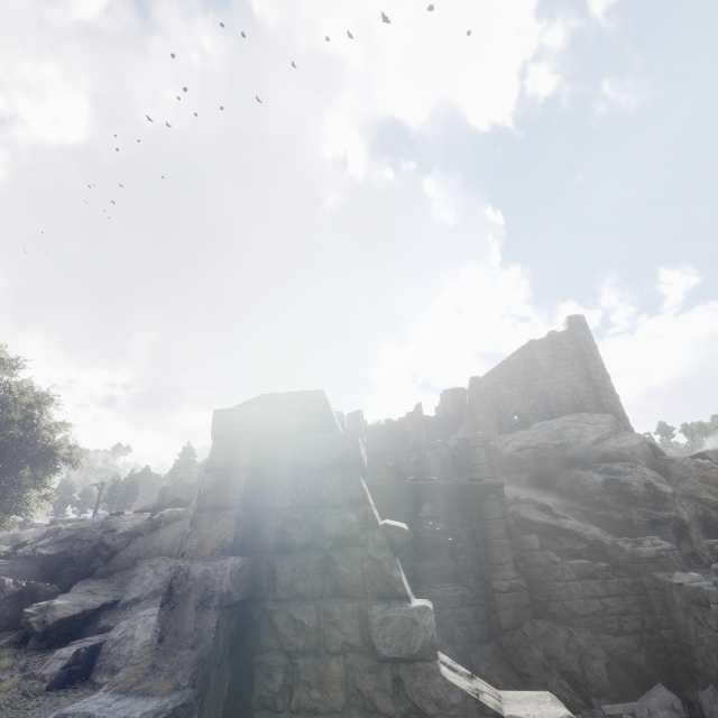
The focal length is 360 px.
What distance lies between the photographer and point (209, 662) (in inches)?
129

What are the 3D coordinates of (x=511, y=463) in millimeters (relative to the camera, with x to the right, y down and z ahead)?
(8654, 5972, 20438)

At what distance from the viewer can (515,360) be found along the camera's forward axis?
2953cm

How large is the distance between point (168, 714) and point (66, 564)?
98.0 ft

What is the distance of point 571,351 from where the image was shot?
29453 mm

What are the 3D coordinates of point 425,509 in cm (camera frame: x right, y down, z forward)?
(307, 693, 1648)

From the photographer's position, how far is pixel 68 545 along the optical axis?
24453 millimetres

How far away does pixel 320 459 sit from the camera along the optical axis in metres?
4.63

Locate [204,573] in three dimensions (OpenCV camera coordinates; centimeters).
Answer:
(-162, 226, 377)

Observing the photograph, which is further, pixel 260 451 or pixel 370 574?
pixel 260 451

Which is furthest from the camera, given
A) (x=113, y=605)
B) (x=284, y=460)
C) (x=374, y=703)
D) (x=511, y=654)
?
(x=113, y=605)

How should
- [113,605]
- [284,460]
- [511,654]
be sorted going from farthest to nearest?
[113,605], [511,654], [284,460]

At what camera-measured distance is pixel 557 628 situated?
33.7 feet

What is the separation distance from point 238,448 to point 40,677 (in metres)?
13.7

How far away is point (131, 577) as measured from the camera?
64.0ft

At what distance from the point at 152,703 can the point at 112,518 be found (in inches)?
1212

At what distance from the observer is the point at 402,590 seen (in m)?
3.91

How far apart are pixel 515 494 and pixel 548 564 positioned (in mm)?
4980

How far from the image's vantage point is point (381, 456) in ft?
47.4

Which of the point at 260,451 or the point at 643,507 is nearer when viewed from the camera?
the point at 260,451

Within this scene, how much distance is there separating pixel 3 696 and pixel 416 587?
12281 mm

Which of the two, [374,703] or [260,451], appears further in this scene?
[260,451]

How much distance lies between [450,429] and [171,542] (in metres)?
22.8
